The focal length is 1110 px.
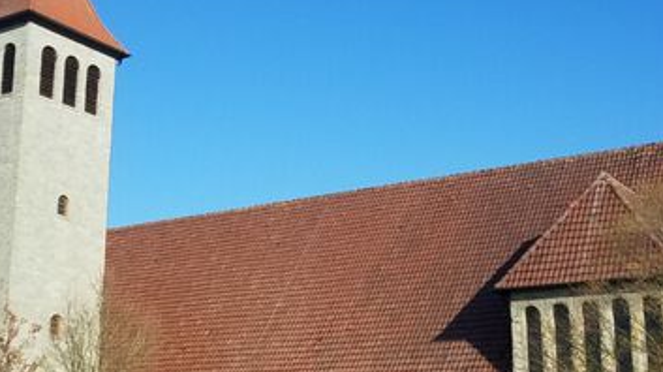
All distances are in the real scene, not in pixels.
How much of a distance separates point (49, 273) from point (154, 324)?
3244 mm

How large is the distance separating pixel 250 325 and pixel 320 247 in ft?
10.5

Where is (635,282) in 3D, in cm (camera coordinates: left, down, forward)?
(-602, 191, 2187)

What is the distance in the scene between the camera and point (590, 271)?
2296 centimetres

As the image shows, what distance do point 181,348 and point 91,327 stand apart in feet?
8.46

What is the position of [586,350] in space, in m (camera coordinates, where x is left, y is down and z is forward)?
(-5.22, 3.36, 22.60)

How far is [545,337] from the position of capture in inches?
926

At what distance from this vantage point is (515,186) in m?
29.5

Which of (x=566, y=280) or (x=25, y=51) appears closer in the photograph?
(x=566, y=280)

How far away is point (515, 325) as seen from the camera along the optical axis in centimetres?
2399

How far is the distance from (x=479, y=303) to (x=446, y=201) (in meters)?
4.87

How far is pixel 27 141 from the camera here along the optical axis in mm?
30697

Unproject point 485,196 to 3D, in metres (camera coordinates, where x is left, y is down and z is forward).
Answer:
(-4.16, 0.28, 29.84)

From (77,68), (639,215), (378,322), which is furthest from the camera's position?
(77,68)

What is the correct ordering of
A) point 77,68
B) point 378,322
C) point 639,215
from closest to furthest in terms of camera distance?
point 639,215 → point 378,322 → point 77,68

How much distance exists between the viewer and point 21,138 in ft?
100

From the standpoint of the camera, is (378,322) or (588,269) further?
(378,322)

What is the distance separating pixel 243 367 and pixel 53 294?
6.10 metres

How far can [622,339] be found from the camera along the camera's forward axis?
2215 centimetres

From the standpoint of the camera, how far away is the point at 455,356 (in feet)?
83.3

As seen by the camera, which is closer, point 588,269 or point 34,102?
point 588,269

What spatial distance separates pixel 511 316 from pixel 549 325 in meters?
0.98

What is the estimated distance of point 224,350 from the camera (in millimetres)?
29619
